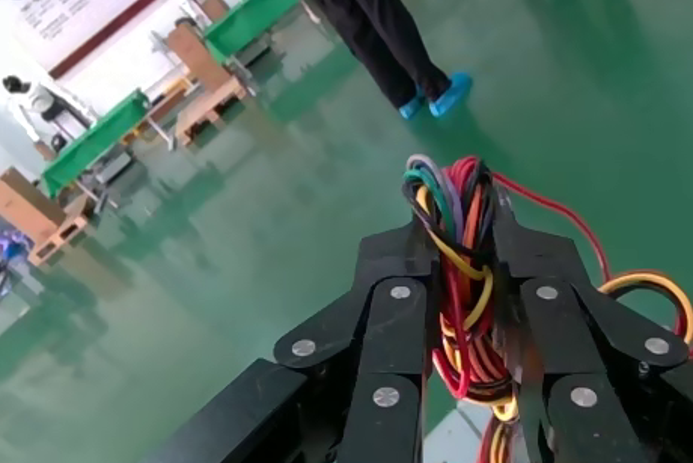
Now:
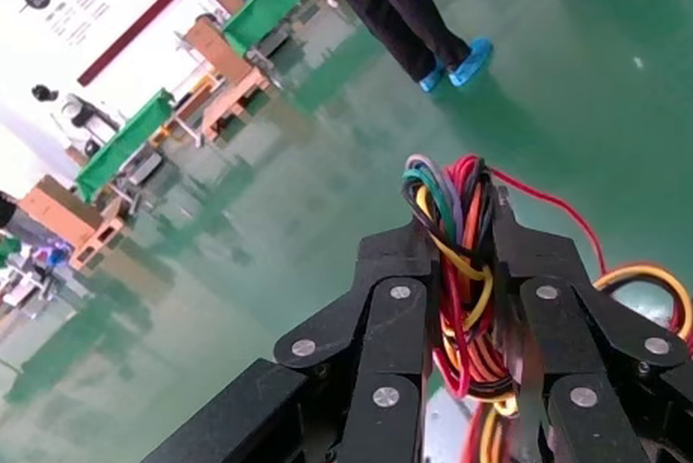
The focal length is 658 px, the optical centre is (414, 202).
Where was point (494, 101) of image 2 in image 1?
[470, 133]
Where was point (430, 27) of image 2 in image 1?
[414, 58]
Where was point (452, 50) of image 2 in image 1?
[433, 81]
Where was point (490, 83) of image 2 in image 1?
[467, 116]
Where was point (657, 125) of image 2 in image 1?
[621, 172]
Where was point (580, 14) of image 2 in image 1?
[556, 58]
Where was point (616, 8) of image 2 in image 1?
[590, 56]
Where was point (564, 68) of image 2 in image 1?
[538, 109]
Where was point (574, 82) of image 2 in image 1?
[547, 123]
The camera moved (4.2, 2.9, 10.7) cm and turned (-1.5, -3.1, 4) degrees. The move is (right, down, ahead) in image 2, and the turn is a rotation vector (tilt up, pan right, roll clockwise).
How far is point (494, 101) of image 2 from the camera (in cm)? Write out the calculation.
In image 1: (470, 133)
Lens distortion: small
With the camera's turn undone = (470, 133) rotated by (1.5, 3.1, -4) degrees = (501, 110)
Disparity in y = 110 - 101 = 9 px, too small to triangulate
Depth ≈ 280.4 cm
